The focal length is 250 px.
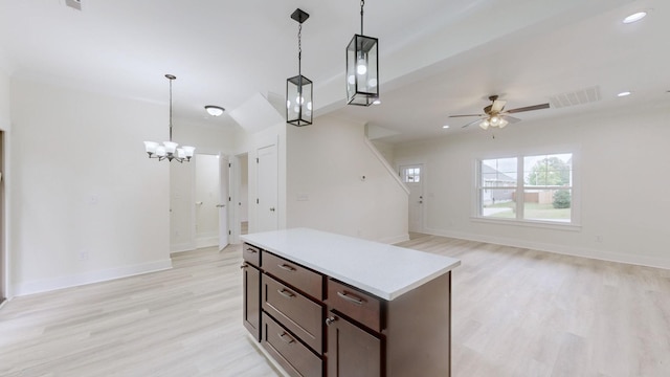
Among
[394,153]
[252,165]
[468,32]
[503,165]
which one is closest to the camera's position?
[468,32]

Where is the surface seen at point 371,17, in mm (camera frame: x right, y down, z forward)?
(296, -1402, 2070)

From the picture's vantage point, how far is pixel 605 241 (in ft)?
15.2

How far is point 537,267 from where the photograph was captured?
416 cm

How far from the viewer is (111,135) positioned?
372 cm

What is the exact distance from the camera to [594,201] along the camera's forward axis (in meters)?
4.75

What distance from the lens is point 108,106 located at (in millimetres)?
3691

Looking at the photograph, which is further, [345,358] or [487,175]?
[487,175]

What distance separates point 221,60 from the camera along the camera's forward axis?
2764 millimetres

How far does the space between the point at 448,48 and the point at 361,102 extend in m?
1.07

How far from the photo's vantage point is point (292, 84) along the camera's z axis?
81.3 inches

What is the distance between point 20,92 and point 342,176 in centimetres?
453

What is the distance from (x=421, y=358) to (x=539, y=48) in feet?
9.87

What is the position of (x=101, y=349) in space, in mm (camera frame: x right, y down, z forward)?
(-1951, 1340, 2107)

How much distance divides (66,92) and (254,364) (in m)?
4.28

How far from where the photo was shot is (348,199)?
499cm

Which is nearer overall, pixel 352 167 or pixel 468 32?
pixel 468 32

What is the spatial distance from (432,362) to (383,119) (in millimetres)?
4381

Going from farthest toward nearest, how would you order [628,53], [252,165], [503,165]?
[503,165] → [252,165] → [628,53]

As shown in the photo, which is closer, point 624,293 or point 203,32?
point 203,32

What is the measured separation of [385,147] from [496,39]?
5.98 m

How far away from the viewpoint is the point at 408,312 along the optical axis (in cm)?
122

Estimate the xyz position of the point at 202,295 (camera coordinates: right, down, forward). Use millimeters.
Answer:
(-1628, 1319, 3105)
